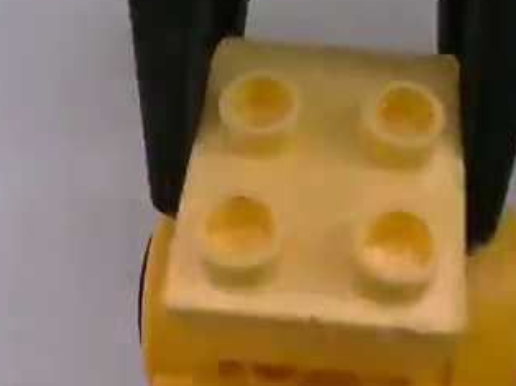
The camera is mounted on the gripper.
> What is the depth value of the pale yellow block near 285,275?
7.1 centimeters.
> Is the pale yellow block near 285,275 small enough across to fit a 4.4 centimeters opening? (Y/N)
Y.
